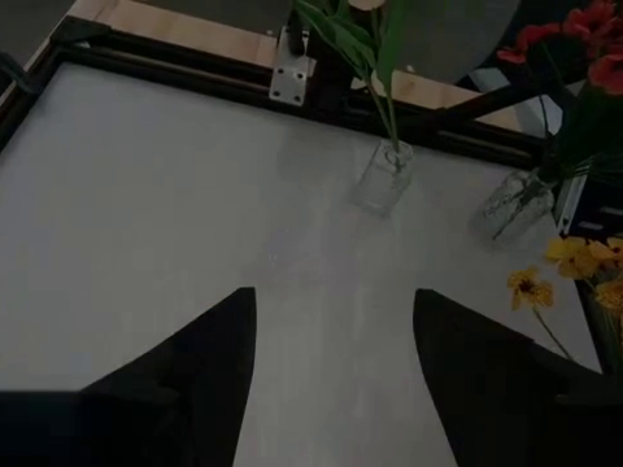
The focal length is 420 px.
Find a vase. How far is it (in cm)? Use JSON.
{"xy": [383, 183], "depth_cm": 50.5}
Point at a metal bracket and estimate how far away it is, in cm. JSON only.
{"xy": [291, 65], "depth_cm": 64.3}
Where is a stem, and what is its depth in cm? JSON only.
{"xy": [550, 332], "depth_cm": 51.0}
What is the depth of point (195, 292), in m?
0.434
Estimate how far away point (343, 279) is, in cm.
48.3
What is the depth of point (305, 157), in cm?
57.5
